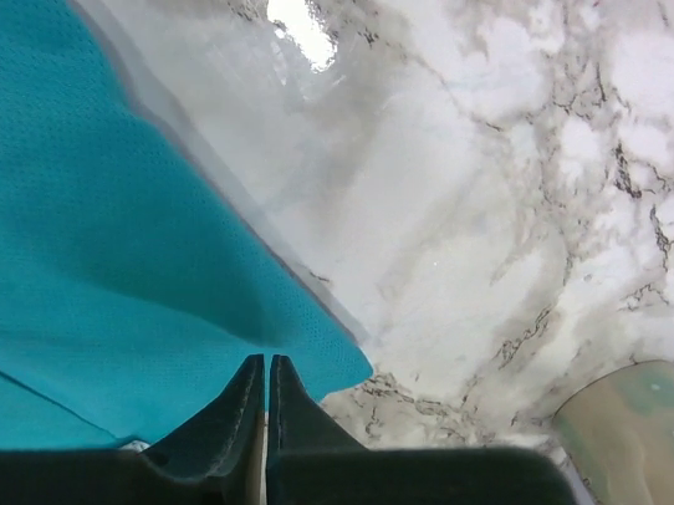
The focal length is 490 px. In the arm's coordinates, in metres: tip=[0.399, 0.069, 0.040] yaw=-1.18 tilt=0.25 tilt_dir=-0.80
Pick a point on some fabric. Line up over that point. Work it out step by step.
Fabric: at (78, 292)
Spot straight below the gripper: (258, 328)
Gap right in the picture ≈ -0.049 m
Gap up in the picture ≈ 0.026 m
Picture right, in the arm's axes = (cos(yaw), sin(yaw)) = (cos(-1.18), sin(-1.18)) = (0.381, -0.925)
Picture up, in the arm's axes = (-sin(yaw), cos(yaw)) = (0.925, 0.381)
Move = gap right × picture right + gap up × picture up = -0.049 × (0.381, -0.925) + 0.026 × (0.925, 0.381) = (0.005, 0.055) m
Goal = tip + move = (0.399, 0.069) + (0.005, 0.055) = (0.404, 0.124) m
Length of the move = √(0.005² + 0.055²) = 0.055 m
Lined up already (within 0.02 m)? 0.055 ≥ 0.02, so no
